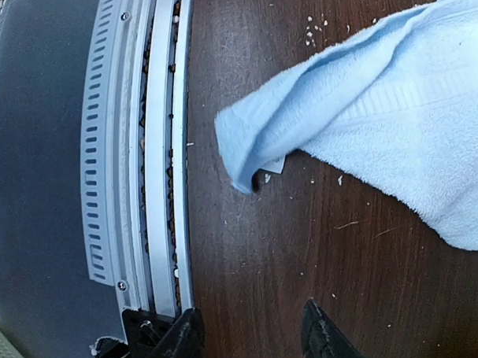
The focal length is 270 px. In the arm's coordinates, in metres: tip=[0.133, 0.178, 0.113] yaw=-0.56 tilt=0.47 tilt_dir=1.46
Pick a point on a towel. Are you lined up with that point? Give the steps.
Towel: at (393, 105)
Going straight down, the gripper lands at: (284, 251)
Gap right in the image ≈ 0.081 m
Gap up in the image ≈ 0.103 m
Image right, in the arm's axes = (cos(yaw), sin(yaw)) = (cos(-0.56), sin(-0.56)) = (0.847, -0.531)
Image up, in the arm's axes = (-sin(yaw), cos(yaw)) = (0.531, 0.847)
Move = gap right × image right + gap up × image up = 0.081 × (0.847, -0.531) + 0.103 × (0.531, 0.847) = (0.123, 0.044) m
New position = tip + move = (0.133, 0.178) + (0.123, 0.044) = (0.256, 0.222) m
Length of the move = √(0.123² + 0.044²) = 0.131 m
Lined up (within 0.02 m)? 0.131 ≥ 0.02, so no
